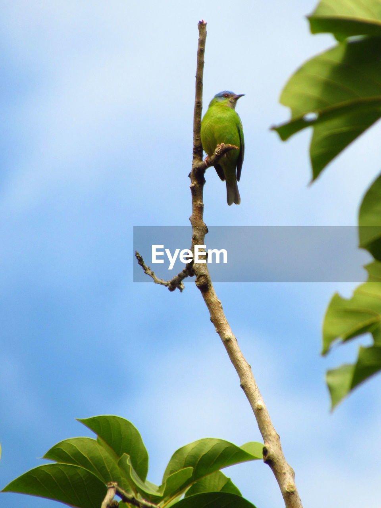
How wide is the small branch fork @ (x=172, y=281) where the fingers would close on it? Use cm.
4.0 centimetres
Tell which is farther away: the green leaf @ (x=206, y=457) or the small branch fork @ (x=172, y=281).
The small branch fork
